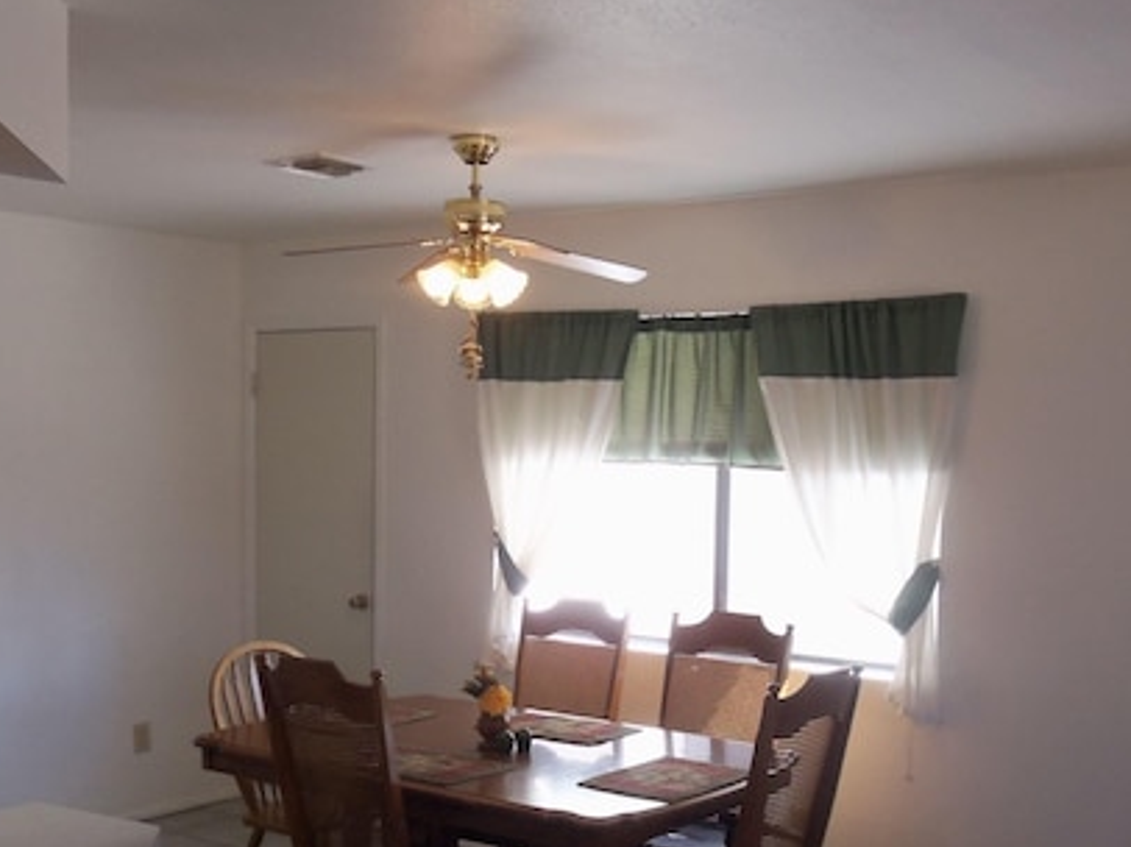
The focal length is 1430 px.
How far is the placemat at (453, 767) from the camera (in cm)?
366.2
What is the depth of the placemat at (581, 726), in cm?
419.9
